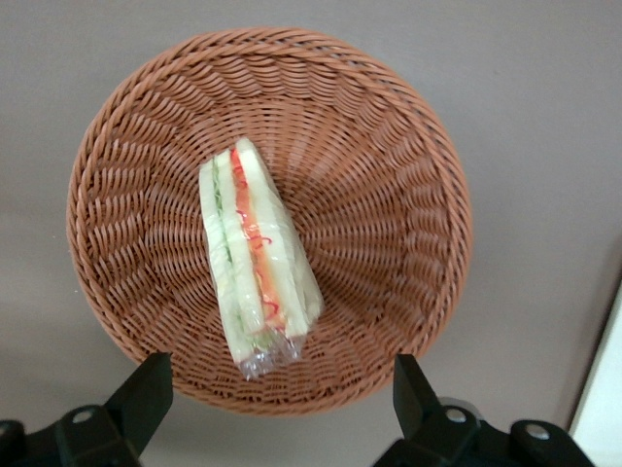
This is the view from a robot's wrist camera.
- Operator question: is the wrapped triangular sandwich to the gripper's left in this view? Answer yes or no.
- yes
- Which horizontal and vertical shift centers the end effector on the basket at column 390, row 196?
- 7.5 centimeters right; 6.2 centimeters up
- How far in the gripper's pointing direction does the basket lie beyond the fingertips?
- 15.2 centimeters
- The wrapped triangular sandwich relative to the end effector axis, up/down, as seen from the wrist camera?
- 2.8 centimeters up
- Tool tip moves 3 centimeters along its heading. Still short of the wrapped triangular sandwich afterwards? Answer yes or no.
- yes
